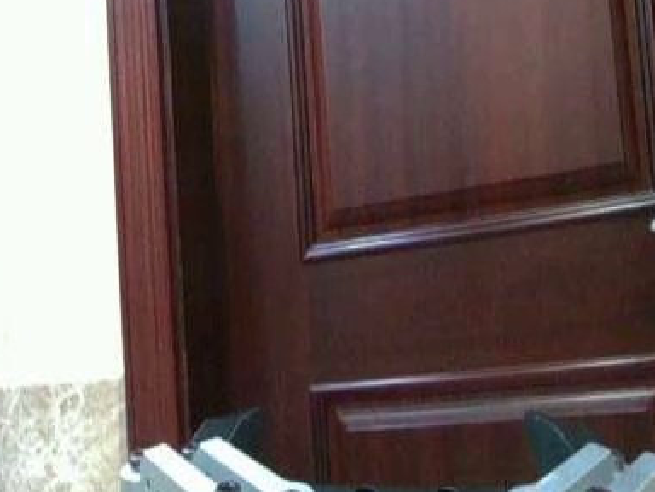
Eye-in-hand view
What is the true 3D distance from the spot at pixel (x=328, y=448) to the spot at pixel (x=548, y=402)? In cm, please. Roughly is fine. Spell it out.
=> twenty-seven centimetres
The spot at pixel (x=565, y=105) — depth? In cm, please. Roughly is fine. Spell it out.
=> sixty-two centimetres
camera to the spot at pixel (x=195, y=414) distance pls
In cm, please. Roughly is fine. Spell it out.
=> sixty-six centimetres
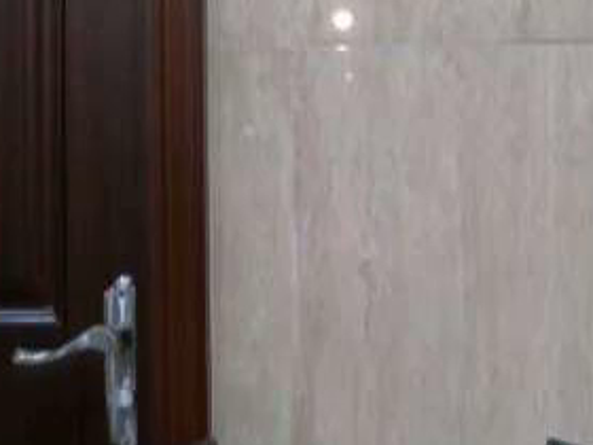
What is the true 3D distance from the spot at pixel (x=441, y=164) to the spot at pixel (x=174, y=123)? In cm, please. Roughly is fine. Spell it out.
=> twenty-five centimetres
The spot at pixel (x=174, y=157) — depth? In cm, please. Roughly is fine. Spell it out.
=> sixty-five centimetres
camera to the spot at pixel (x=414, y=443) distance pls
In cm, please. Roughly is fine. Spell it out.
=> sixty-four centimetres
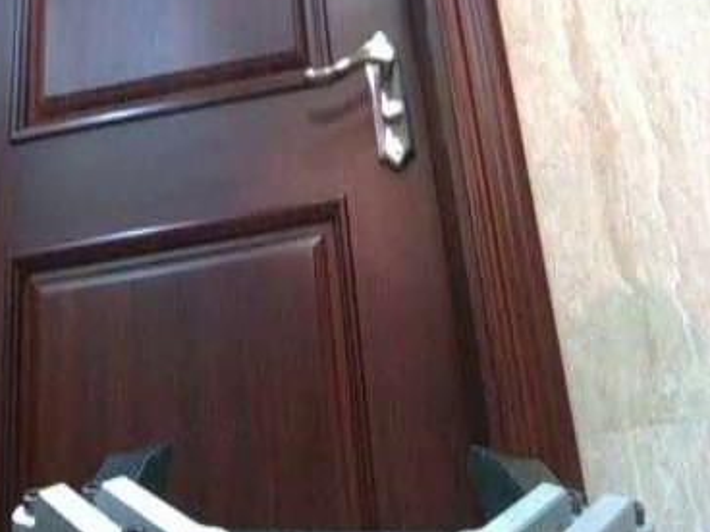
What is the true 3D distance from the spot at pixel (x=614, y=4) to the spot at pixel (x=481, y=68)? In cm, please. Roughly is fine. Spell it out.
=> seventeen centimetres
The spot at pixel (x=539, y=130) — depth? In cm, please. Roughly is fine. Spell it out.
=> seventy centimetres
camera to the spot at pixel (x=462, y=423) distance pls
In cm, please. Roughly is fine. Spell it out.
=> seventy-one centimetres
